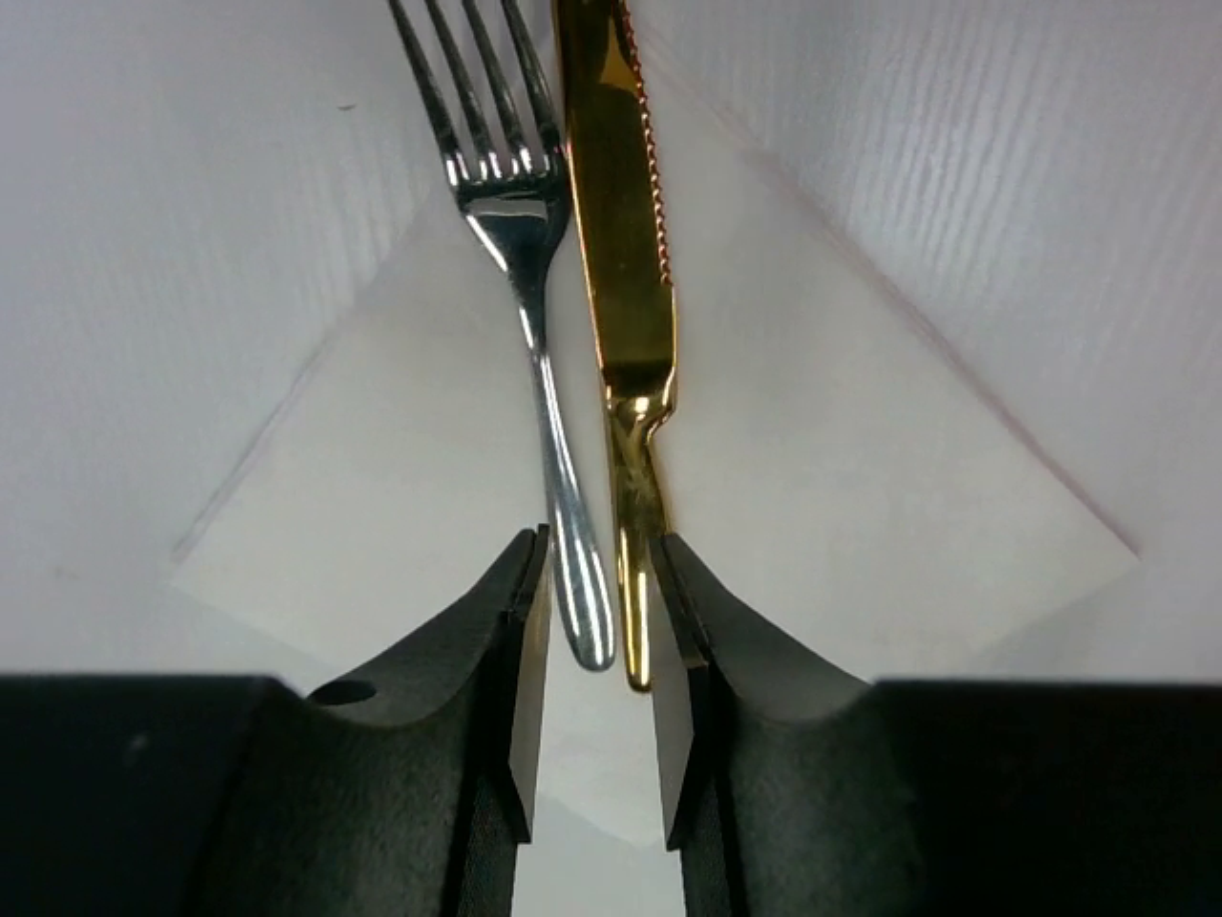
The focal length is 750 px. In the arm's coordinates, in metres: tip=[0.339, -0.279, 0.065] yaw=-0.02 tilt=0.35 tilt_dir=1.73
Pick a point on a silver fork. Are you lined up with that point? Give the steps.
Silver fork: pixel (545, 383)
Going straight down, the gripper lands at: (610, 434)
Error right in the picture ≈ -0.016 m
Error up in the picture ≈ 0.013 m
Picture right, in the arm's axes = (cos(yaw), sin(yaw)) = (cos(-0.02), sin(-0.02)) = (1.000, -0.020)
Picture up, in the arm's axes = (-sin(yaw), cos(yaw)) = (0.020, 1.000)
Move = error right * picture right + error up * picture up = -0.016 * (1.000, -0.020) + 0.013 * (0.020, 1.000) = (-0.016, 0.013) m
Target = tip + move = (0.339, -0.279) + (-0.016, 0.013) = (0.323, -0.266) m
Length of the move = sqrt((-0.016)^2 + 0.013^2) = 0.021 m
Lined up (within 0.02 m)? 0.021 >= 0.02, so no
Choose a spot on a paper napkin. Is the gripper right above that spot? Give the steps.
Paper napkin: pixel (860, 478)
Going straight down, the gripper lands at: (610, 434)
Error right in the picture ≈ 0.066 m
Error up in the picture ≈ -0.012 m
Picture right, in the arm's axes = (cos(yaw), sin(yaw)) = (cos(-0.02), sin(-0.02)) = (1.000, -0.020)
Picture up, in the arm's axes = (-sin(yaw), cos(yaw)) = (0.020, 1.000)
Move = error right * picture right + error up * picture up = 0.066 * (1.000, -0.020) + (-0.012) * (0.020, 1.000) = (0.066, -0.013) m
Target = tip + move = (0.339, -0.279) + (0.066, -0.013) = (0.405, -0.292) m
Length of the move = sqrt(0.066^2 + (-0.013)^2) = 0.067 m
Lined up (within 0.02 m)? 0.067 >= 0.02, so no
